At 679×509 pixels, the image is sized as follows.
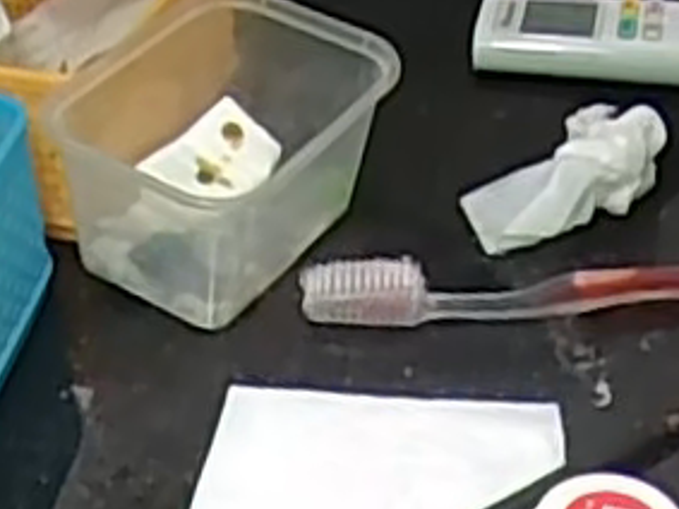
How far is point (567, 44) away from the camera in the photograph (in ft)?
1.893

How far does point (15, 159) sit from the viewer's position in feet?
1.372

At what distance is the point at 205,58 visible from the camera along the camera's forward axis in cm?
50.1

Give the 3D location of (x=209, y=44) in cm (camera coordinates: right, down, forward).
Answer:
(-4.5, -7.2, 49.8)

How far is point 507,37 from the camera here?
57.8cm

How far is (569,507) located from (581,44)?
32.5 cm

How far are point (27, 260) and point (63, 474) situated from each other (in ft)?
0.242

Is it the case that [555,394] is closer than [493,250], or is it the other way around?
[555,394]

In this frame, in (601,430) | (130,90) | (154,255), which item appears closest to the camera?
(601,430)

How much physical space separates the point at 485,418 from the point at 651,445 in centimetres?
4.5

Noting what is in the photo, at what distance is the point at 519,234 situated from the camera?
46.2cm

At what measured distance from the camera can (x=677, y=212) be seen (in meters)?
0.479

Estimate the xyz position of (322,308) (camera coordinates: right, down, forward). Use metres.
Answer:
(-0.005, 0.016, 0.437)

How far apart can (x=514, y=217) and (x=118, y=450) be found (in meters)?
0.147

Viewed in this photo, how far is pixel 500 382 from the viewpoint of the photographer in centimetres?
41.8

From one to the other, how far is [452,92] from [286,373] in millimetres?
193

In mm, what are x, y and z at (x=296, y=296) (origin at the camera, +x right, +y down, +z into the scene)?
(-13, 13, 444)

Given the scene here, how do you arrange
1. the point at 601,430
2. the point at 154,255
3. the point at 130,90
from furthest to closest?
the point at 130,90 → the point at 154,255 → the point at 601,430

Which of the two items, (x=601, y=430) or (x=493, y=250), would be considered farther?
(x=493, y=250)

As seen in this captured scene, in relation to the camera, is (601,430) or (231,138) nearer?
(601,430)

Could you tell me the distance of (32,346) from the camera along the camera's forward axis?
17.35 inches

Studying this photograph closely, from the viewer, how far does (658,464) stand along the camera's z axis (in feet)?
1.288

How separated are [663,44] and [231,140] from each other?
19.4 cm
